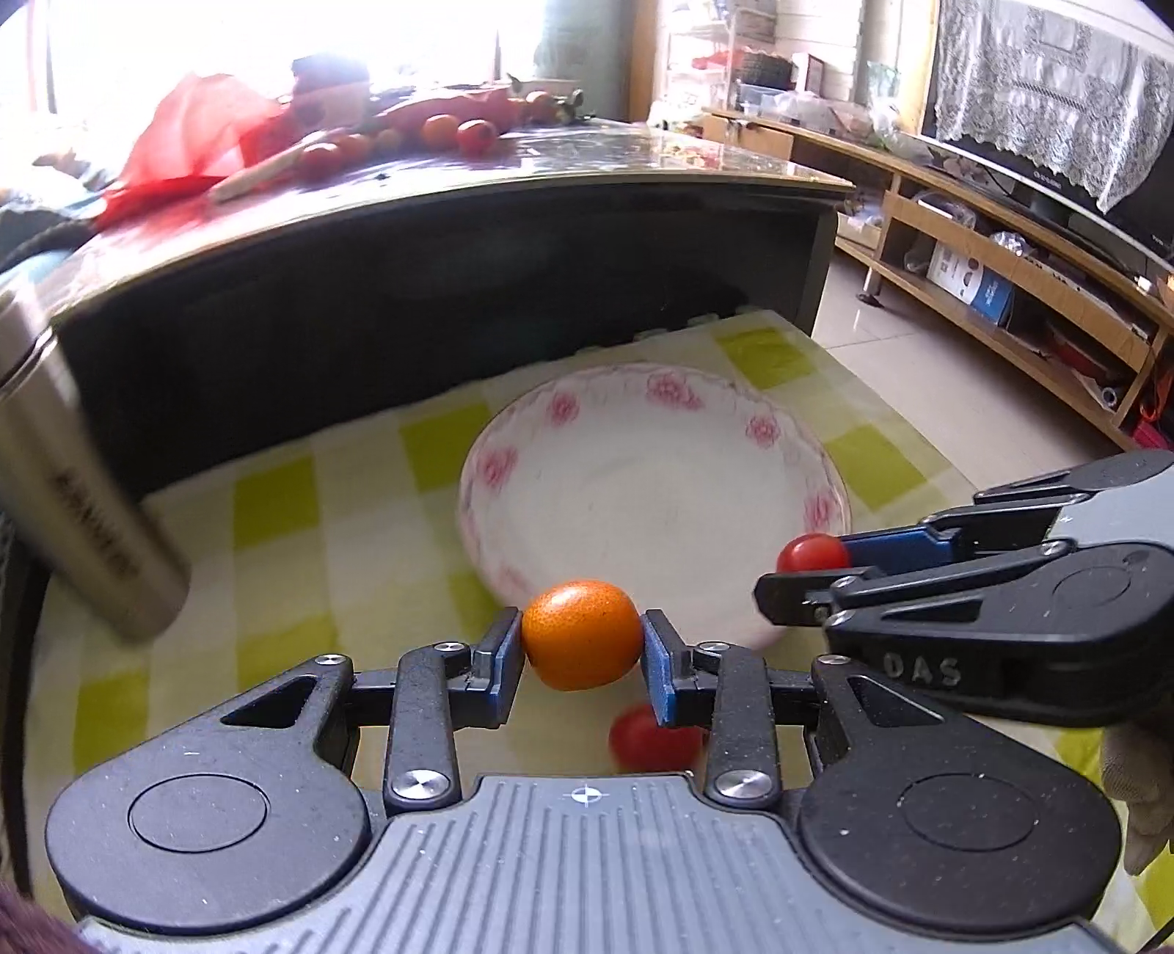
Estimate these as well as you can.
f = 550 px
the yellow-green checked cloth distance from lens: 26.8 cm
width of the small round orange citrus fruit: 3.0 cm
the small round orange citrus fruit camera depth: 12.9 cm
true distance the small round orange citrus fruit near (x=582, y=635) to the yellow-green checked cloth near (x=278, y=513): 21.9 cm
